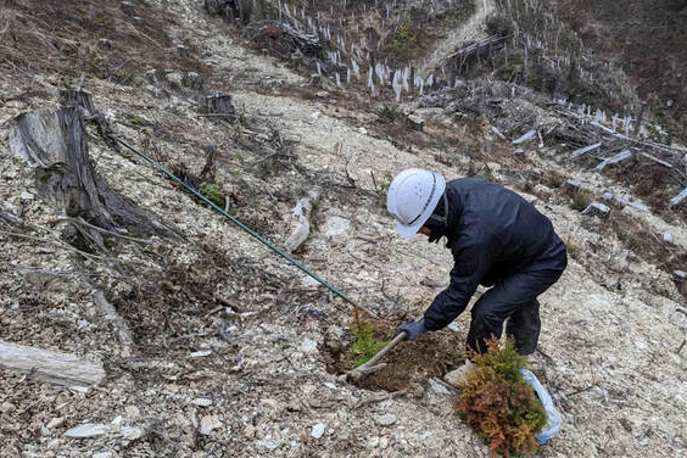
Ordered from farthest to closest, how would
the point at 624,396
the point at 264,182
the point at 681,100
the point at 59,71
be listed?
the point at 681,100 → the point at 59,71 → the point at 264,182 → the point at 624,396

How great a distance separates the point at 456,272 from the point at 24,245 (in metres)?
2.69

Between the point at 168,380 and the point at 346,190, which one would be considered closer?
the point at 168,380

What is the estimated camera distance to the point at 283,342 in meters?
2.93

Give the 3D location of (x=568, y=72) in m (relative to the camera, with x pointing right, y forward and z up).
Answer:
(8.88, 16.08, 6.18)

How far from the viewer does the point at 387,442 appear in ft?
7.67

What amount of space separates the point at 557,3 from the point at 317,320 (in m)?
27.9

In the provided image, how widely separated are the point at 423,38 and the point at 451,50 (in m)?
1.93

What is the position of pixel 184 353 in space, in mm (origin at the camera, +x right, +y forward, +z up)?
(-984, 2606, -776)

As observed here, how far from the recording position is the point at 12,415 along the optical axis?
189 centimetres

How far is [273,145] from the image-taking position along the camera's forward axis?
671 centimetres

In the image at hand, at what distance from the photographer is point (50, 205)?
2953 mm

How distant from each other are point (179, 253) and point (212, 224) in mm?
686

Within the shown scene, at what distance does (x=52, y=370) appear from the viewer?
2.10 metres

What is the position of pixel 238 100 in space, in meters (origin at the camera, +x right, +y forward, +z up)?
(-2.38, 9.49, 2.91)

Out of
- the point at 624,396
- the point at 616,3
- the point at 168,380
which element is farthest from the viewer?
the point at 616,3

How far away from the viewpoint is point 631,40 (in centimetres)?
2015

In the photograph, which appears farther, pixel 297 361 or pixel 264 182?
pixel 264 182

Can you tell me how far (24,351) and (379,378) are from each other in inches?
78.1

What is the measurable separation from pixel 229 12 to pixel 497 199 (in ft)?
52.9

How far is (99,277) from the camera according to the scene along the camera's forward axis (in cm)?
274

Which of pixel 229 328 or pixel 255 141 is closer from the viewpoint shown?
pixel 229 328

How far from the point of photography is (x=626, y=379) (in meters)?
3.56
